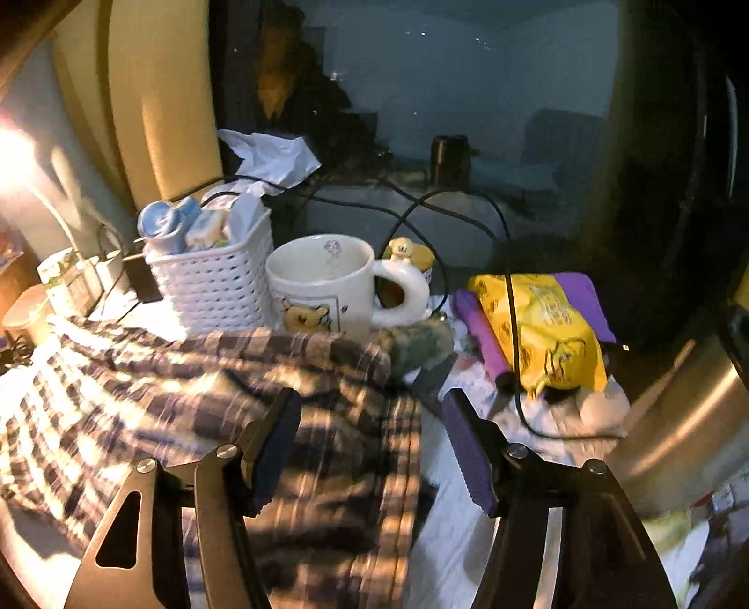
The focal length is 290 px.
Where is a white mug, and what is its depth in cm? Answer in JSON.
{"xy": [323, 263], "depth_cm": 28.6}
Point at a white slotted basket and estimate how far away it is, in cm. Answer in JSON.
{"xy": [216, 288], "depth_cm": 20.7}
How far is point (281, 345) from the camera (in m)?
0.185
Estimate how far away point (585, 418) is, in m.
0.187
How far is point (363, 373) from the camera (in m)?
0.176
